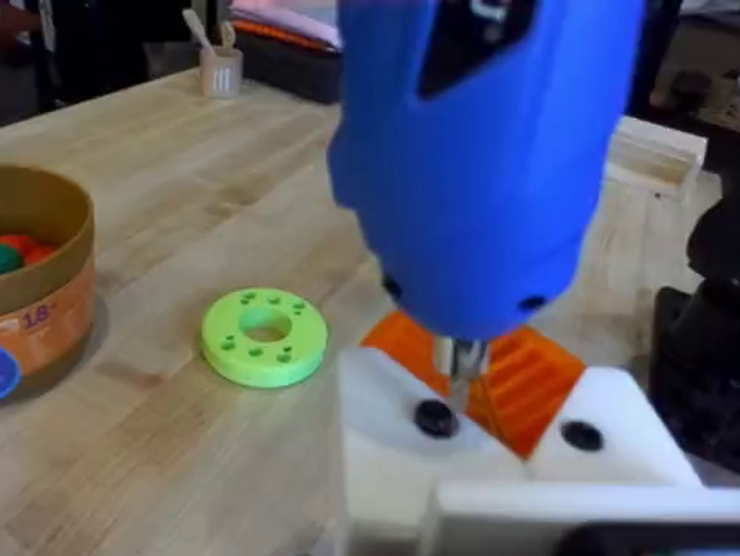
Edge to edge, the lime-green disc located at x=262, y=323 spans 0.085 m.
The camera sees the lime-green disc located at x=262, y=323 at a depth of 0.413 m.
